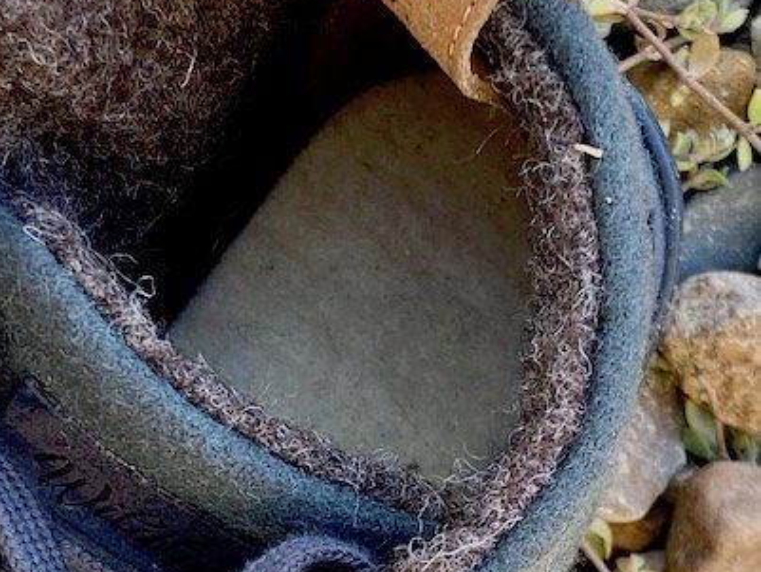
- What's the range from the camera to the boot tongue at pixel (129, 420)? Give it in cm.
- I'd say 38.1 cm.
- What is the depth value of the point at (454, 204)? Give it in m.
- I'd say 0.428 m.
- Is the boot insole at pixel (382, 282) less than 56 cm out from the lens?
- Yep
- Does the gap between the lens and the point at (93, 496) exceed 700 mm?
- Nope
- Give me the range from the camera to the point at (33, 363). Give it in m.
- About 0.390 m from the camera.
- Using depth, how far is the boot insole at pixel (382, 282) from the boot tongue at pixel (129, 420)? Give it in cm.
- About 8.0 cm apart.
